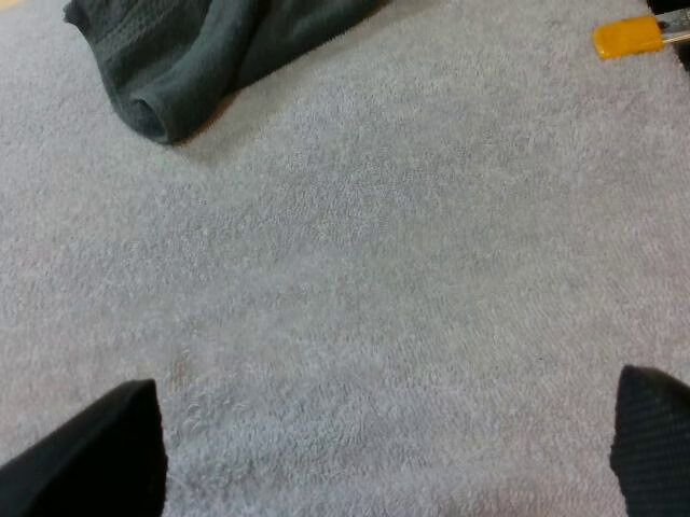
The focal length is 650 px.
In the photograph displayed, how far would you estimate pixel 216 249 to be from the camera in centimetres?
33.4

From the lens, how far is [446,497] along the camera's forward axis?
25.1 cm

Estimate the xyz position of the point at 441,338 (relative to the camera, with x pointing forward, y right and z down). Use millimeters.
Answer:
(279, 38, 30)

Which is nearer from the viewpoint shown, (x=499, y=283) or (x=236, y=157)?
(x=499, y=283)

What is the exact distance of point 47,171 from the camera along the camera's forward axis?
1.306 feet

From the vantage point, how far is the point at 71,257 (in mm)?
357

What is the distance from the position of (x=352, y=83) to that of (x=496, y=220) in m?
0.120

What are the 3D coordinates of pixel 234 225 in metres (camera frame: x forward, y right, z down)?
(0.336, -0.061, -0.022)

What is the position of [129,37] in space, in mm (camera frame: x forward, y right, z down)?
(396, -133, -139)

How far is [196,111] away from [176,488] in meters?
0.201

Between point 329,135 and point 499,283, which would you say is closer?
point 499,283

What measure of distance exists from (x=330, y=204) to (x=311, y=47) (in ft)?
0.354

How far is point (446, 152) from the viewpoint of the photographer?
318 millimetres

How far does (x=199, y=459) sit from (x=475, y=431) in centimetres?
11.6

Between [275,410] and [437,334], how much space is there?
0.077 metres

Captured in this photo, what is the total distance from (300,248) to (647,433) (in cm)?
23.5

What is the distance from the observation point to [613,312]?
0.263 m

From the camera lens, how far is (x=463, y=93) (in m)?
0.332

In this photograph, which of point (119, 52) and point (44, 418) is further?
point (119, 52)

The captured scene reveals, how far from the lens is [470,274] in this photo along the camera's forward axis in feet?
0.939

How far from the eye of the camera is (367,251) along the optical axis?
0.306 metres
